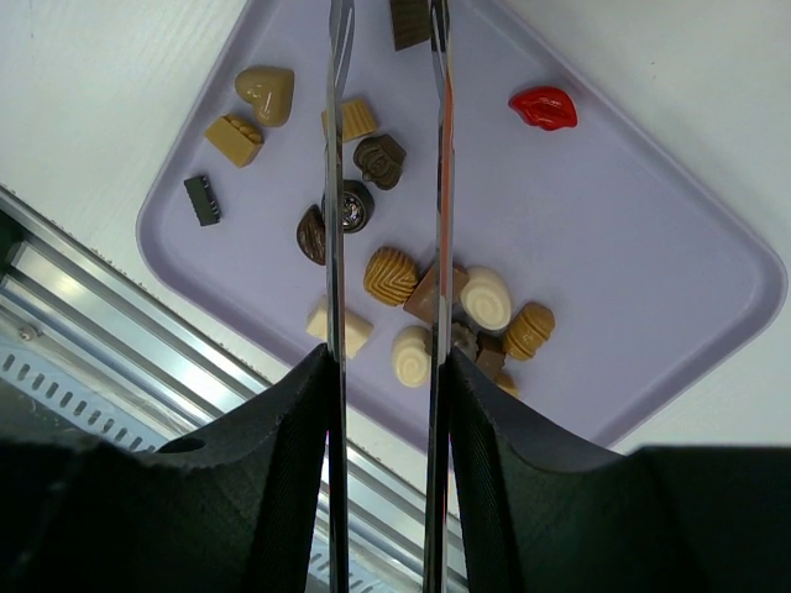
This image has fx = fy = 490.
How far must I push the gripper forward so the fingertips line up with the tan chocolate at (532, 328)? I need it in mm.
77 millimetres in the pointing direction.
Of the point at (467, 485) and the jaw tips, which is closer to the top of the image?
The jaw tips are nearer the top of the image than the point at (467, 485).
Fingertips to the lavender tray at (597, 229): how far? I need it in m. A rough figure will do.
The fingertips are 0.16 metres from the lavender tray at (597, 229).
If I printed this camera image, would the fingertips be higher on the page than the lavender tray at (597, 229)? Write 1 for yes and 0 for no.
0.
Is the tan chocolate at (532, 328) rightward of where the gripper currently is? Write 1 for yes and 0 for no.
1
